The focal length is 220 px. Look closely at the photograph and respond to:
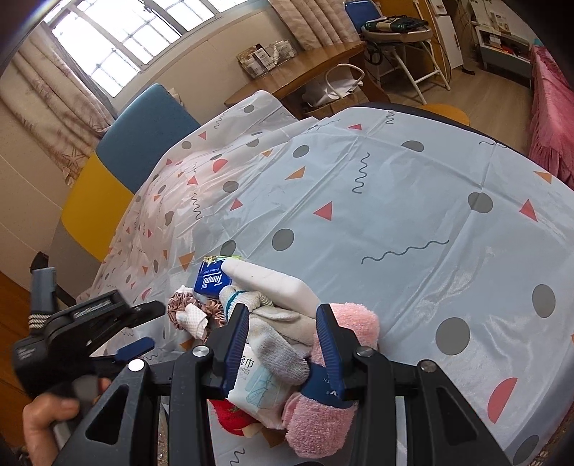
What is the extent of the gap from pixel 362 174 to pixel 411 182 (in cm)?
6.7

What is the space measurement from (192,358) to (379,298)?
162mm

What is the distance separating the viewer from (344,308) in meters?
0.159

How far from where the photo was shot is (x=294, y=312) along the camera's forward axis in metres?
0.174

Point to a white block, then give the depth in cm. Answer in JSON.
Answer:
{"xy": [272, 283], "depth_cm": 17.9}

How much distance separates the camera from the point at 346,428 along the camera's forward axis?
0.118 meters

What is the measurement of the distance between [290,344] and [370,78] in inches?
39.13

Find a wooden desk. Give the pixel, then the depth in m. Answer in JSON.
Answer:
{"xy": [305, 67], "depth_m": 0.575}

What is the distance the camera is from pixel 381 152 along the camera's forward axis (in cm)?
25.2

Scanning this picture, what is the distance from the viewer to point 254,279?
0.631 feet

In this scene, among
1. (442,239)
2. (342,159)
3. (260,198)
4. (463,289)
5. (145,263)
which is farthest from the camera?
(145,263)

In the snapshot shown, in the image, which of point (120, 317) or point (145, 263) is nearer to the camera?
point (120, 317)

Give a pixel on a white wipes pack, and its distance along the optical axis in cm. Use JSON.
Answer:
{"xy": [250, 386], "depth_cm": 15.4}

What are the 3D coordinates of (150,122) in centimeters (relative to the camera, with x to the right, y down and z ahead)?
(-50.2, -48.7, 62.7)

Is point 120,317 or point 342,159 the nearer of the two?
point 120,317

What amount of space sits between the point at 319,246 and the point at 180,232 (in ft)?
0.802

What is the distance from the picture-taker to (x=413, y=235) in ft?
0.610

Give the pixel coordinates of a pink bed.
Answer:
[552,107]

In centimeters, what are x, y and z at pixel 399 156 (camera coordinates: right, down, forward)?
(15.0, -12.0, 23.4)

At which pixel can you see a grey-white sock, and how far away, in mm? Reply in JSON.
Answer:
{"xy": [283, 341], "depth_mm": 160}

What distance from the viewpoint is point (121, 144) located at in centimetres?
61.9

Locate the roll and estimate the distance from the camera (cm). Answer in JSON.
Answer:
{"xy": [195, 318], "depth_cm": 24.7}

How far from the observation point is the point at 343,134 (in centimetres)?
30.8
